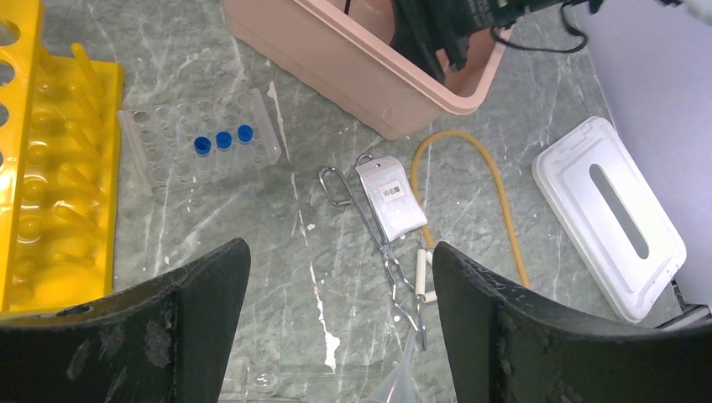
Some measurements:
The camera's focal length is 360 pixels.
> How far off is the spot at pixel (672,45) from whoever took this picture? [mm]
600 millimetres
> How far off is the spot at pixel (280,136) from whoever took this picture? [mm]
411 millimetres
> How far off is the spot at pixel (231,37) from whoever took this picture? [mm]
417 millimetres
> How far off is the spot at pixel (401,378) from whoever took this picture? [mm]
395 millimetres
